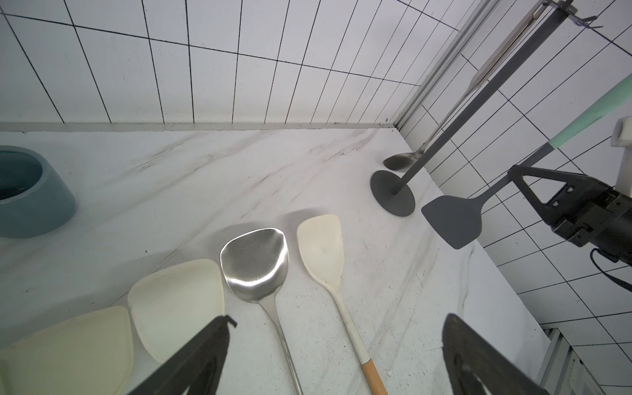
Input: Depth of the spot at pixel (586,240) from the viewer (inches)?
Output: 10.1 inches
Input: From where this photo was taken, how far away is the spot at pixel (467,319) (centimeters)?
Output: 47.2 centimeters
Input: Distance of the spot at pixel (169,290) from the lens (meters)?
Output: 0.257 meters
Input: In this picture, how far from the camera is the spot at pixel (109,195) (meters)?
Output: 0.319 meters
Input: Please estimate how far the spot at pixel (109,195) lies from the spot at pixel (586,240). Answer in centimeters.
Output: 61.9 centimeters
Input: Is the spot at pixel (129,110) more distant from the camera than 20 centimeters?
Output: yep
